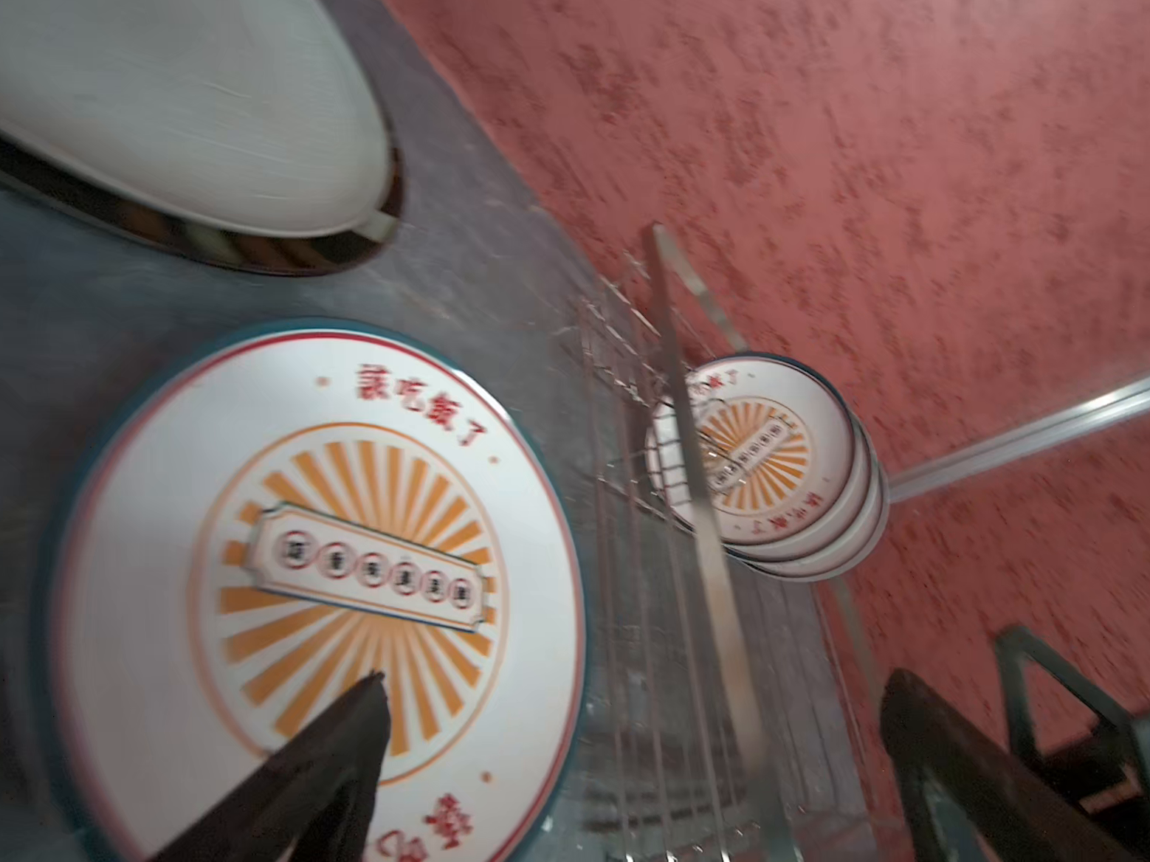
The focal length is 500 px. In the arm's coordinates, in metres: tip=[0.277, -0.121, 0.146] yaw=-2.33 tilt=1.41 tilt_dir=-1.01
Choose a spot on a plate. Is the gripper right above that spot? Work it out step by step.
Plate: pixel (313, 528)
Spot straight below the gripper: (284, 795)
Offset right in the image ≈ -0.024 m (measured parallel to the ground, though from here the point appears right of the landing spot)
Offset up in the image ≈ 0.071 m
Image right, in the arm's axes = (cos(yaw), sin(yaw)) = (cos(-2.33), sin(-2.33)) = (-0.688, -0.725)
Image up, in the arm's axes = (-sin(yaw), cos(yaw)) = (0.725, -0.688)
Move = offset right × image right + offset up × image up = -0.024 × (-0.688, -0.725) + 0.071 × (0.725, -0.688) = (0.068, -0.031) m
New position = tip + move = (0.277, -0.121) + (0.068, -0.031) = (0.345, -0.152) m
Distance to move = √(0.068² + (-0.031)²) = 0.075 m
Lined up (within 0.02 m)? 0.075 ≥ 0.02, so no
